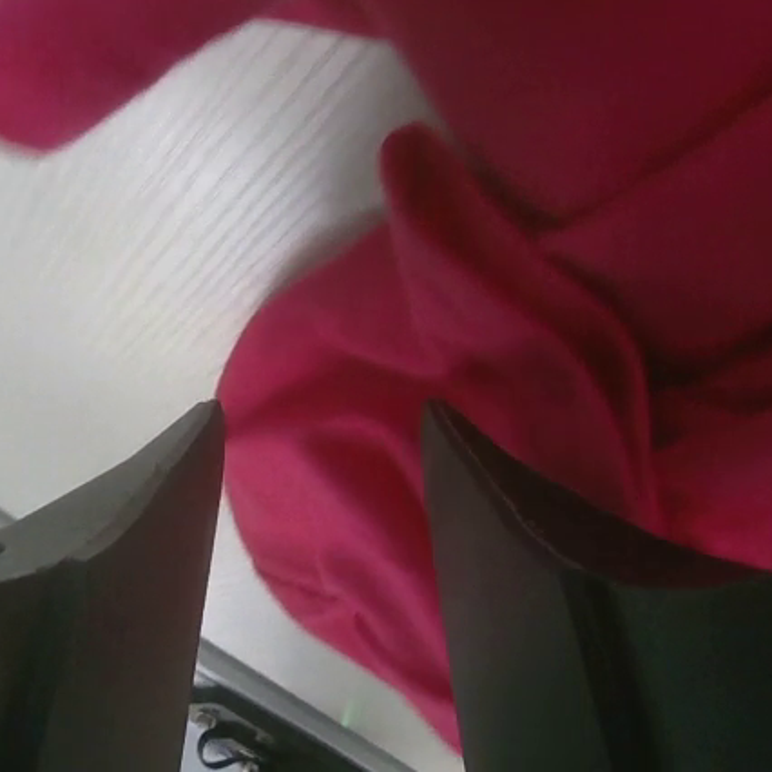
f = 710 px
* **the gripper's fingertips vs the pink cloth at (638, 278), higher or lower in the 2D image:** lower
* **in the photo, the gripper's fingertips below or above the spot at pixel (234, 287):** below
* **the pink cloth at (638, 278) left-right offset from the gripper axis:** 49mm right
